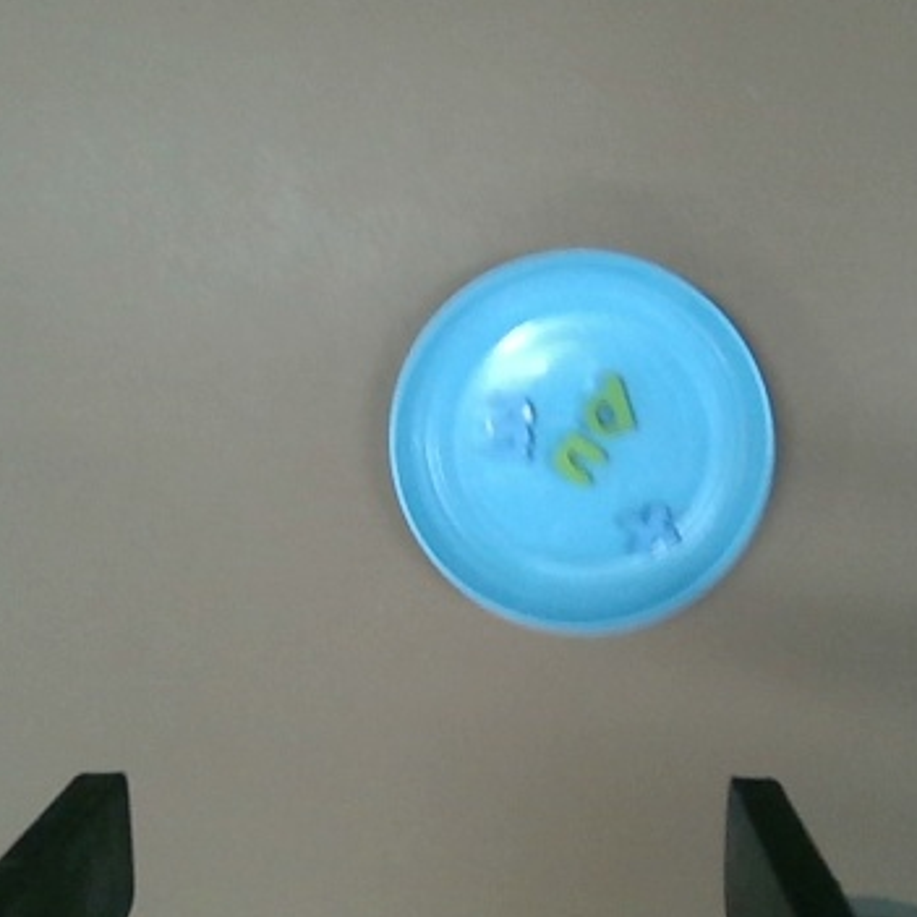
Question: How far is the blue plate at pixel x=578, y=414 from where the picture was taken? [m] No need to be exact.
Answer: 0.55 m.

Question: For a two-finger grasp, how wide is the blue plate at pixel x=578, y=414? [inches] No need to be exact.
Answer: 8 in.

